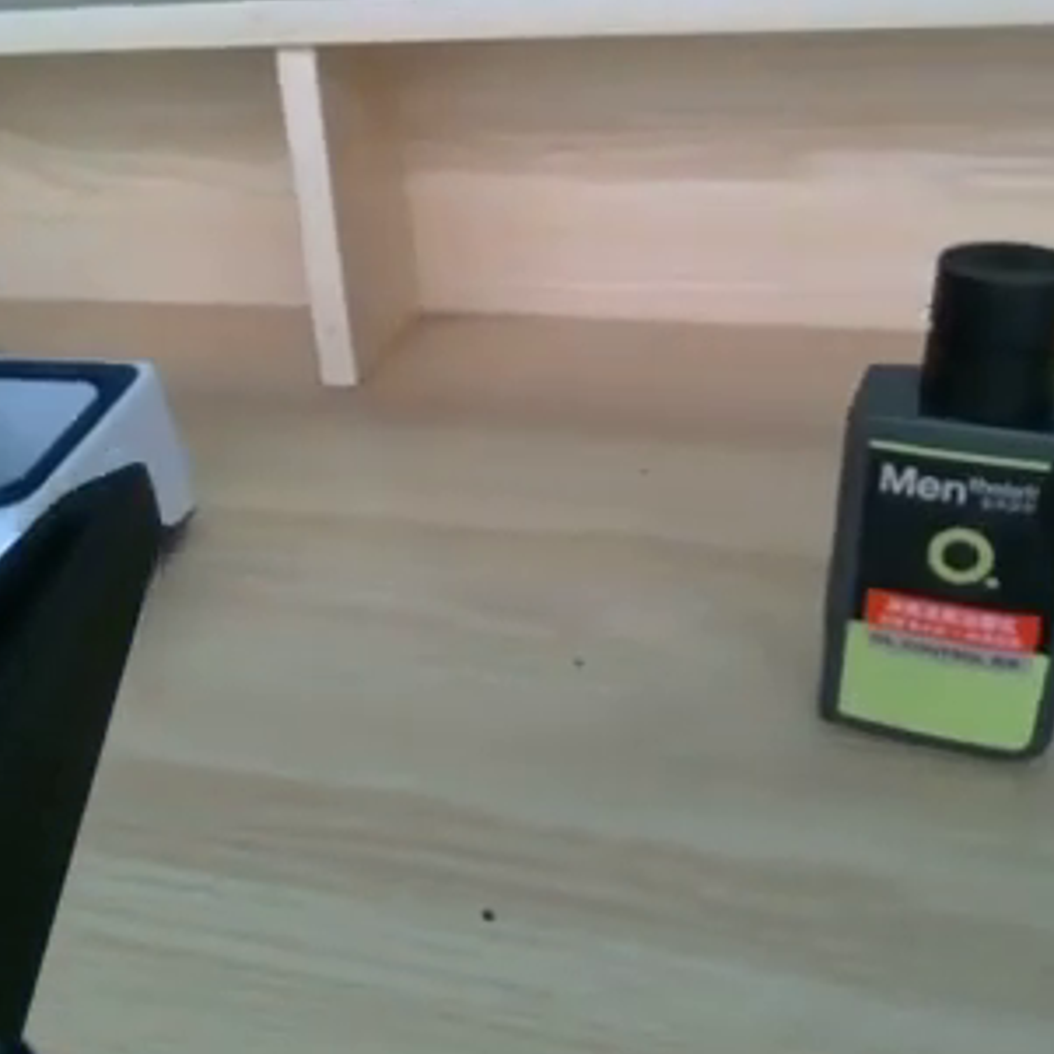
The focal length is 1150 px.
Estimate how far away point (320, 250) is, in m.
0.531
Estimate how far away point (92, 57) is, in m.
0.609
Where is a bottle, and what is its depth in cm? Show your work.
Position in the image: (940, 635)
Endpoints: (918, 742), (1021, 248)
Apparent size = √((1021 - 918)² + (742 - 248)²) = 505 px
True size ≈ 13.7 cm
Depth = focal length × true size / apparent size = 1150 × 13.7 / 505 = 31.2 cm
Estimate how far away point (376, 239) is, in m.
0.578
